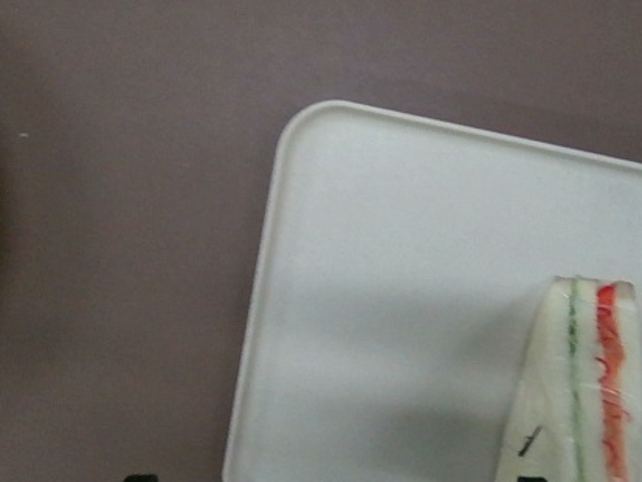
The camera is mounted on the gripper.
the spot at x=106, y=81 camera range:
0.371 m
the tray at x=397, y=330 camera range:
0.354 m
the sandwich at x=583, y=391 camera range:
0.275 m
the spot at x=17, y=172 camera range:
0.383 m
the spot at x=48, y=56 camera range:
0.374 m
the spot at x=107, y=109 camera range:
0.372 m
